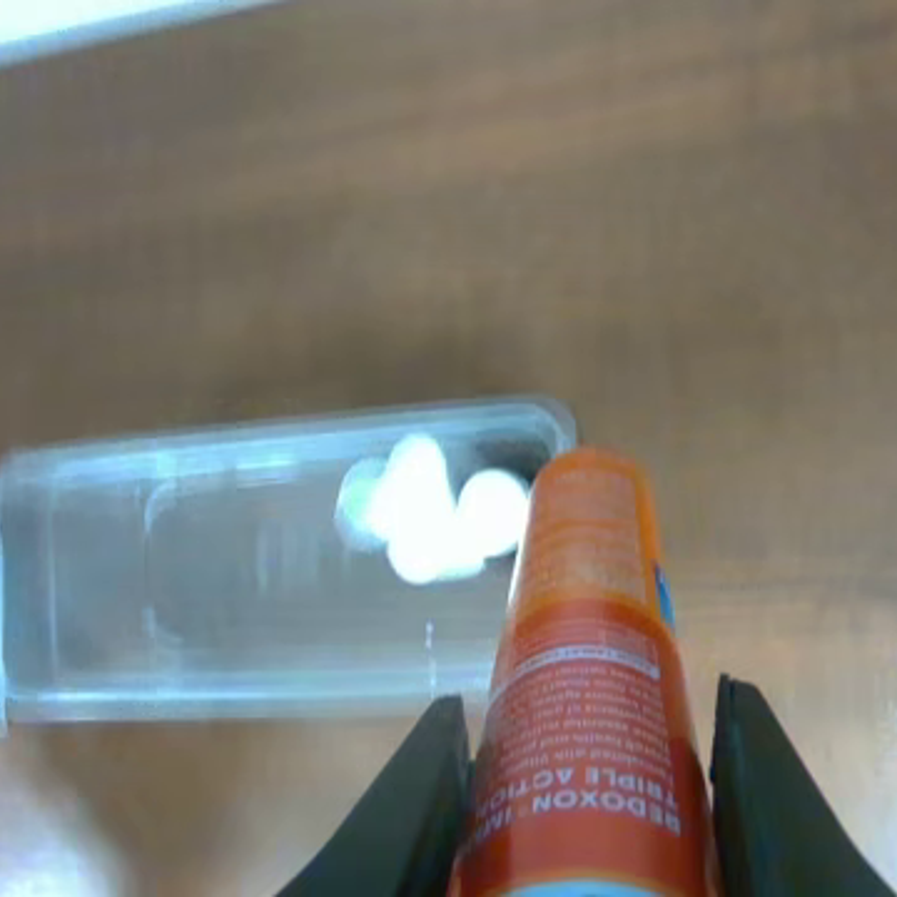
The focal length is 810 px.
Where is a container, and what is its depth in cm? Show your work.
Location: (183, 599)
Edge pixels: (237, 428), (254, 714)
Size in the image = sqrt((254 - 237)^2 + (714 - 428)^2) = 287 px
Physical size ≈ 17.6 cm
Distance = focal length * physical size / size in the image = 810 * 17.6 / 287 = 49.7 cm
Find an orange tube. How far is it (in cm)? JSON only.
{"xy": [586, 825], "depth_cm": 6.7}
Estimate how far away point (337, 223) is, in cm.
51.3
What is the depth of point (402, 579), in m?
0.482
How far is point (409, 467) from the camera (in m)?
0.378
